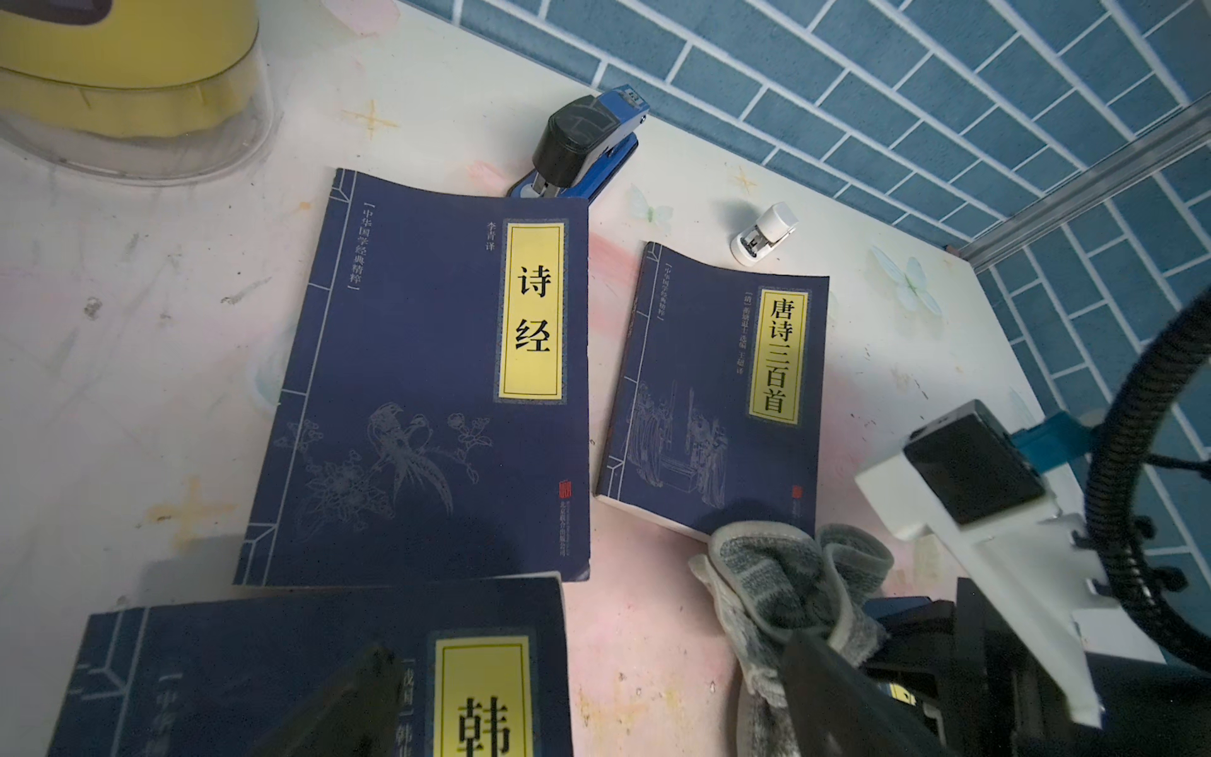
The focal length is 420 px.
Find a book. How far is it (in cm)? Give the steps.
Position in the image: (713, 445)
Endpoints: (619, 379), (819, 419)
Size in the image = sqrt((819 - 619)^2 + (419 - 379)^2) = 204 px
Physical size: about 13.1 cm
Depth = focal length * physical size / size in the image = 420 * 13.1 / 204 = 27.0 cm
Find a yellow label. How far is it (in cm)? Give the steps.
Position in the image: (481, 671)
Endpoints: (434, 696), (530, 696)
Size in the image = 530 - 434 = 96 px
Physical size: about 2.7 cm
Depth = focal length * physical size / size in the image = 420 * 2.7 / 96 = 11.8 cm
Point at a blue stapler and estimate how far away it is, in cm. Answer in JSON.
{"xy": [586, 146], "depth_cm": 22.4}
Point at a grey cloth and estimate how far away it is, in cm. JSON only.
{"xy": [784, 581], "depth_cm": 20.8}
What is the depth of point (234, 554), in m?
0.152
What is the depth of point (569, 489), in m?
0.192
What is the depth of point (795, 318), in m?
0.289
